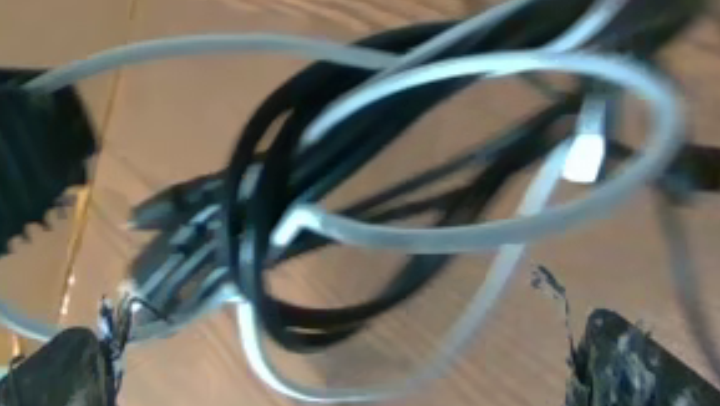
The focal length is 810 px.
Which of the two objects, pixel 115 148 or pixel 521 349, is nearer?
pixel 521 349

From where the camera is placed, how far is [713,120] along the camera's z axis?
0.34 m

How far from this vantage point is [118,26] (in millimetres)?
878

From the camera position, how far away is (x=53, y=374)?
81mm

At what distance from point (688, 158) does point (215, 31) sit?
47.6 cm

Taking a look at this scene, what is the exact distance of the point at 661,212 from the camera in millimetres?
361

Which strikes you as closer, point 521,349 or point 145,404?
point 521,349

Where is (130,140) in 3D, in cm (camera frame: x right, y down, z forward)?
(-24.2, -6.6, 84.1)

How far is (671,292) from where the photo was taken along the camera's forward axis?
1.164 ft

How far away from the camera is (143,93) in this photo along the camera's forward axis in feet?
2.73

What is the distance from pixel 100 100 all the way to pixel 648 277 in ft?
2.27

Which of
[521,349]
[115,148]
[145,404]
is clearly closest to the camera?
[521,349]

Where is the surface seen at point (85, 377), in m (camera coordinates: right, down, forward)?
(-0.030, 0.019, 0.089)

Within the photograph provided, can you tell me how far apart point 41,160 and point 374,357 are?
1.339 feet

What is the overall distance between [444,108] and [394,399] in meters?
0.17

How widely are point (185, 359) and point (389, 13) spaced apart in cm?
35.4

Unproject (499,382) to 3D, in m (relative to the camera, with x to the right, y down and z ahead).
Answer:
(0.070, 0.089, 0.426)

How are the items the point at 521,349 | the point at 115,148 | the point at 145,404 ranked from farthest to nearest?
1. the point at 115,148
2. the point at 145,404
3. the point at 521,349

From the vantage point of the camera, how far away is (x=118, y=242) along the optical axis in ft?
2.76

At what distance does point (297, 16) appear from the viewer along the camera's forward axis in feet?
2.00

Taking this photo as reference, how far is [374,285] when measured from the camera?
51.1 centimetres

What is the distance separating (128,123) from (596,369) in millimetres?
817
